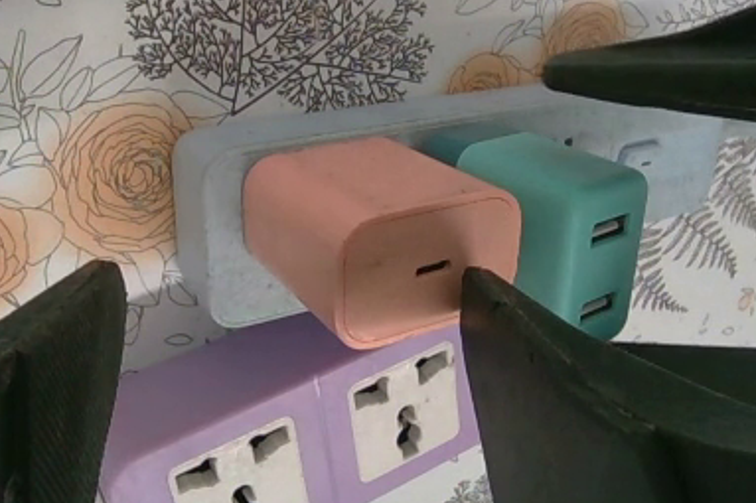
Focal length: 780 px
Once the picture is given a quarter turn to the left, is the salmon plug located at (378, 241) positioned higher or lower than the purple socket strip located at (249, 466)?
=> higher
If a detector's box slid from the salmon plug located at (378, 241) onto the purple socket strip located at (249, 466) by mistake, did it slide right or left?
=> left
If the robot collected items in top-down order as shown in the photo, which of the salmon plug located at (378, 241) or the purple socket strip located at (249, 466) would be collected earlier?
=> the salmon plug
